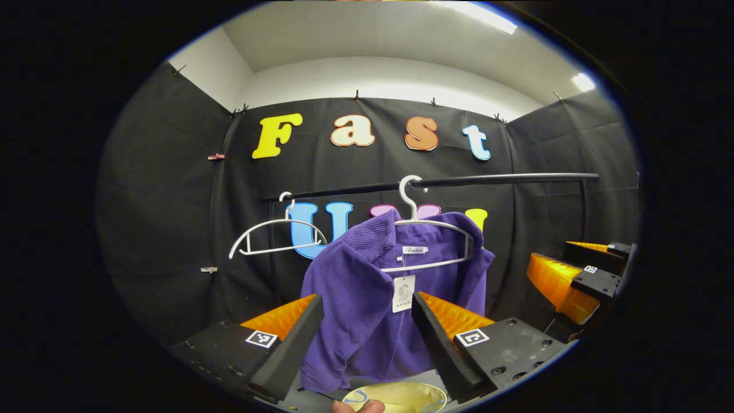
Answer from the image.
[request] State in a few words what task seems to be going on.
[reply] hanging up clothing
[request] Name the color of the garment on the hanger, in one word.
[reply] Purple
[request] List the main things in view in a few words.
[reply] purple jacket, white hangers, black rail, colorful letters, black curtains, gripper jaws
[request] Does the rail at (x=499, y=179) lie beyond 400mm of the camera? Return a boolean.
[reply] False
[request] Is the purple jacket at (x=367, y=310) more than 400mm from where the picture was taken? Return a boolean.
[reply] False
